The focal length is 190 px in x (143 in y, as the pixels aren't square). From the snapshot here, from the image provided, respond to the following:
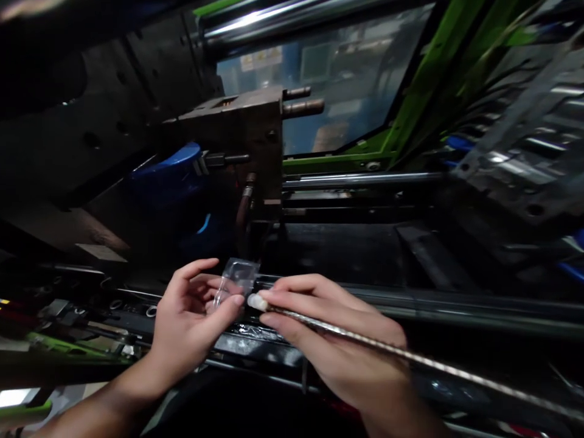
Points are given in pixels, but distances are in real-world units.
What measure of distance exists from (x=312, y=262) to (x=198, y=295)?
89.6 cm

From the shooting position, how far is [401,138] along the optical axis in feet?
3.579

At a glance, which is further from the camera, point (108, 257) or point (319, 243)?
point (319, 243)

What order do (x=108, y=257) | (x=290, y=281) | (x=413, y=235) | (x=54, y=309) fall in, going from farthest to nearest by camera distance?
(x=413, y=235) → (x=54, y=309) → (x=108, y=257) → (x=290, y=281)

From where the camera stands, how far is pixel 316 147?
2.839 meters

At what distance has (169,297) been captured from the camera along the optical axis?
16.6cm

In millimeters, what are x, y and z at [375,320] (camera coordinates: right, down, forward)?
(54, 96, 171)

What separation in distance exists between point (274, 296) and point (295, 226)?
96.1cm

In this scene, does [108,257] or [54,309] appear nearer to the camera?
[108,257]

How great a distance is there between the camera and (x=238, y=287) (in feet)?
0.746

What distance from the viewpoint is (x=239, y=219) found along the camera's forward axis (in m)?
0.315

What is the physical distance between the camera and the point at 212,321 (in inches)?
6.89

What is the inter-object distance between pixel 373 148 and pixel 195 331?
3.982 feet

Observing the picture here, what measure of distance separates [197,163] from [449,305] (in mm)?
597

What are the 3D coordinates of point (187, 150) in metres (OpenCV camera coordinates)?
(-0.156, -0.144, 0.264)

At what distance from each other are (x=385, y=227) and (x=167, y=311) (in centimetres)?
113.2

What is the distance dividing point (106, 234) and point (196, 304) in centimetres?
16.2

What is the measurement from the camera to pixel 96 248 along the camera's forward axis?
8.36 inches

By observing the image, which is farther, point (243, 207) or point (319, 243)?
point (319, 243)

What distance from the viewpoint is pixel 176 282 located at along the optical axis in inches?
6.80

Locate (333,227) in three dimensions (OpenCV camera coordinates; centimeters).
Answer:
(18.8, 5.7, 113.5)

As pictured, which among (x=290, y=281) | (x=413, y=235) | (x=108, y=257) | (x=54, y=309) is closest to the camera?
(x=290, y=281)

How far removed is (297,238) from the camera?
1101 millimetres
